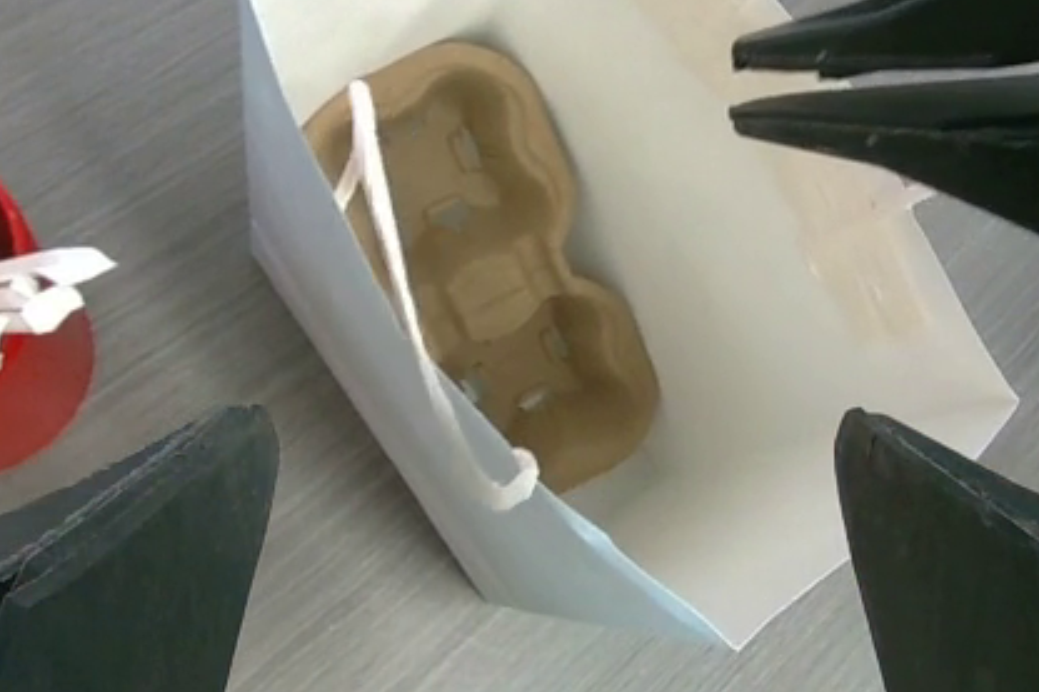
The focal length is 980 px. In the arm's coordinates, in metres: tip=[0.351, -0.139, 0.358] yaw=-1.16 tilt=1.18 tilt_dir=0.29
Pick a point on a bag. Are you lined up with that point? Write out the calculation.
Bag: at (780, 276)
Going straight down, the gripper lands at: (356, 540)
Error right in the image ~ 0.124 m
Error up in the image ~ 0.081 m
Image right, in the arm's axes = (cos(yaw), sin(yaw)) = (cos(-1.16), sin(-1.16)) = (0.399, -0.917)
Image up, in the arm's axes = (-sin(yaw), cos(yaw)) = (0.917, 0.399)
Move = error right * image right + error up * image up = 0.124 * (0.399, -0.917) + 0.081 * (0.917, 0.399) = (0.124, -0.081) m
Goal = tip + move = (0.351, -0.139) + (0.124, -0.081) = (0.475, -0.220) m
Length of the move = sqrt(0.124**2 + (-0.081)**2) = 0.148 m
Lined up (within 0.02 m)? 0.148 >= 0.02, so no
